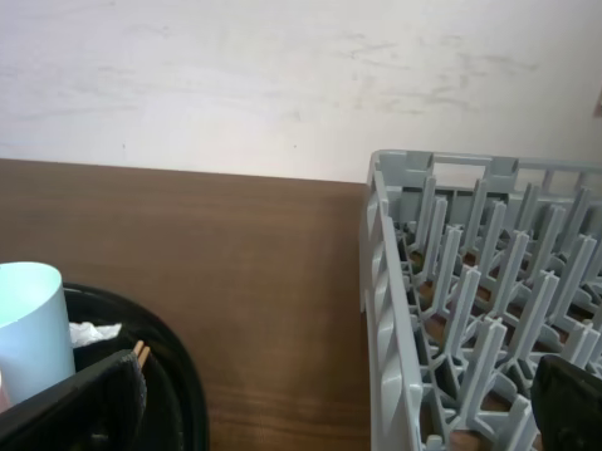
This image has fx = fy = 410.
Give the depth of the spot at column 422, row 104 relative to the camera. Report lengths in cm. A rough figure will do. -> Maybe 56 cm.
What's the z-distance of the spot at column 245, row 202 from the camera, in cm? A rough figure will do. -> It's 56 cm away.
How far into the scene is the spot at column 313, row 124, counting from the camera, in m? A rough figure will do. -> 0.59 m.
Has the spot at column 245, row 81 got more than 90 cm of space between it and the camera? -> no
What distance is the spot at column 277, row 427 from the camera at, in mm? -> 270 mm.
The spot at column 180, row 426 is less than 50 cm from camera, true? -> yes
